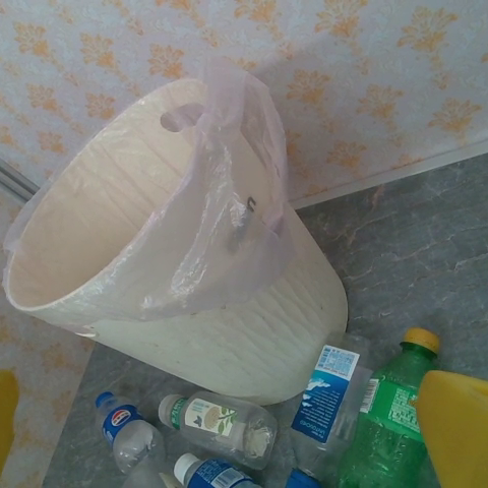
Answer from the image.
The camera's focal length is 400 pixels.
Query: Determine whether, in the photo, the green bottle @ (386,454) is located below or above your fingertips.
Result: Below.
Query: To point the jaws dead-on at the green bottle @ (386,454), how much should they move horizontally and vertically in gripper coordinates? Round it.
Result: Right 14 cm, down 23 cm.
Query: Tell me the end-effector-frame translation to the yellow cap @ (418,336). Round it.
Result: Right 19 cm, down 17 cm, forward 22 cm.
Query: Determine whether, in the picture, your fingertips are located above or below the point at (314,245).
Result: Below.
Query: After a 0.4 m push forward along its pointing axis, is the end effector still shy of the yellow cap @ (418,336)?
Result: No.
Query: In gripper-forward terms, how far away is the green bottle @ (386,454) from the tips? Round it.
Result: 15 cm.
